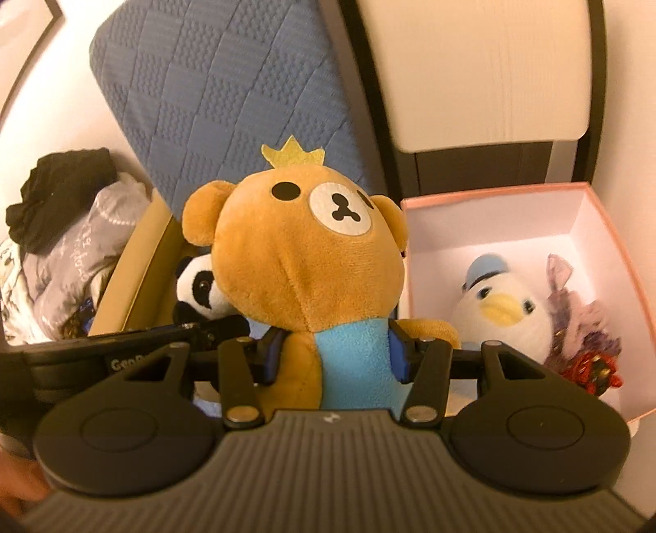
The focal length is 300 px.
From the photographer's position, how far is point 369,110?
0.335 meters

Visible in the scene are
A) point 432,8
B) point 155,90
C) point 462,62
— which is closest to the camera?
point 432,8

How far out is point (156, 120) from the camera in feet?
1.172

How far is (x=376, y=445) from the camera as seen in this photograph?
4.9 centimetres

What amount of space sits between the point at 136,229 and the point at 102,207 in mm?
266

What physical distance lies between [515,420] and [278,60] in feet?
1.199

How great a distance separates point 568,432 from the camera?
1.62 inches

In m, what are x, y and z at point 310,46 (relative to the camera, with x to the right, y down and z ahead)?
(-0.025, -0.231, 0.267)

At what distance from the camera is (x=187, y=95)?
0.327 meters

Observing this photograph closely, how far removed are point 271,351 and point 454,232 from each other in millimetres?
409

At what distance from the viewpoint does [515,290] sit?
28.2 cm

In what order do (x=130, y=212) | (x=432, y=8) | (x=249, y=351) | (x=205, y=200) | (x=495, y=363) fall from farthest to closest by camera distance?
(x=130, y=212), (x=432, y=8), (x=205, y=200), (x=249, y=351), (x=495, y=363)

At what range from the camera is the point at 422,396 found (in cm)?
6.4

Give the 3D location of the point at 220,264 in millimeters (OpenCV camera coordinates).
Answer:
(-44, 1, 112)

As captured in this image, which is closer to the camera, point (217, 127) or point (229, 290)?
point (229, 290)

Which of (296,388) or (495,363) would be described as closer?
(495,363)

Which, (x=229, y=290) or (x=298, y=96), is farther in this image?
(x=298, y=96)

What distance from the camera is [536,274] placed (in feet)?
1.310

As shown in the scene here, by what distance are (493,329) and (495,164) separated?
28.44 inches

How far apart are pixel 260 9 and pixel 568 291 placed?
532 millimetres

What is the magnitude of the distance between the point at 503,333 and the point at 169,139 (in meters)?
0.502

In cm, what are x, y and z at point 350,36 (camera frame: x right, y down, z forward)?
(1.8, -24.6, 26.7)

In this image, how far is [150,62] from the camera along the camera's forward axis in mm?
288
